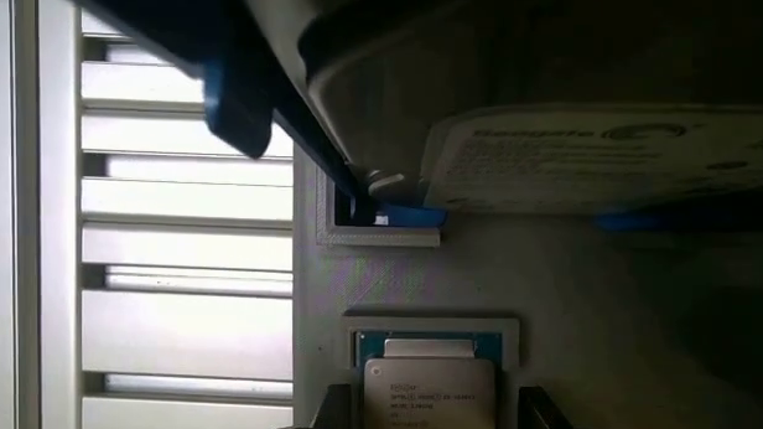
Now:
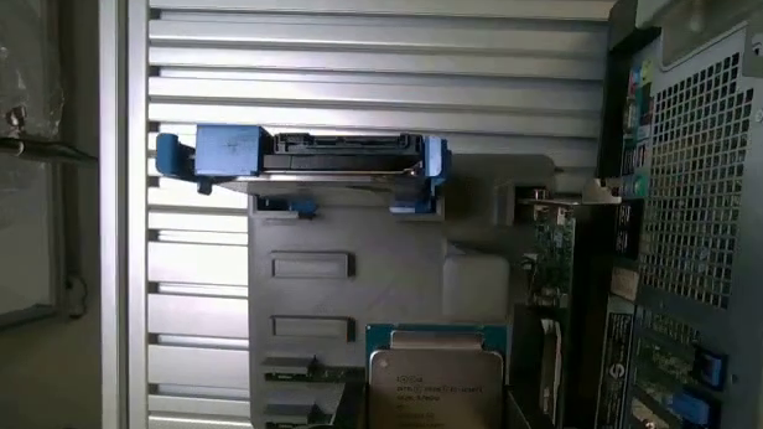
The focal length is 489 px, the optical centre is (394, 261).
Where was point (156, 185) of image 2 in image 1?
[100, 173]
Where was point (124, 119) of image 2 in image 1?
[33, 38]
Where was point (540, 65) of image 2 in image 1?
out of view
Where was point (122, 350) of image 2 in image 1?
out of view
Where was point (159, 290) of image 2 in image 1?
[106, 388]
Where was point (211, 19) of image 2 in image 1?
out of view
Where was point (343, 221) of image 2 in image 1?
[501, 247]
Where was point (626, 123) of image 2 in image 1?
out of view
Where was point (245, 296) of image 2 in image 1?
[287, 402]
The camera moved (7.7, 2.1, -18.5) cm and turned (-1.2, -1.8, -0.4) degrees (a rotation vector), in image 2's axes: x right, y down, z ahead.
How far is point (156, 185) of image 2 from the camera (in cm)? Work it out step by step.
Match in image 1: (100, 173)
Lens distortion: small
With the camera's turn undone = (100, 173) rotated by (1.2, 1.8, 0.4) degrees = (120, 162)
Disparity in x = 120 − 156 = -36 px
Pixels from centre = 120 − 394 = -274 px
Depth = (focal length × move right − pixels from centre × move ahead) ÷ disparity = (489 × 7.7 − (-274) × (-18.5)) ÷ (-36) = (3765.3 − 5069) ÷ (-36) = -1303.7 ÷ (-36) = 36.2 cm
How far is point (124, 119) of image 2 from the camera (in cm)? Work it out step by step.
Match in image 1: (33, 38)
Lens distortion: small
With the camera's turn undone = (33, 38) rotated by (1.2, 1.8, 0.4) degrees = (54, 28)
Disparity in y = 28 − 119 = -91 px
Pixels from centre = 28 − 261 = -233 px
Depth = (focal length × move down − pixels from centre × move ahead) ÷ disparity = (489 × 2.1 − (-233) × (-18.5)) ÷ (-91) = (1026.9 − 4310.5) ÷ (-91) = -3283.6 ÷ (-91) = 36.1 cm
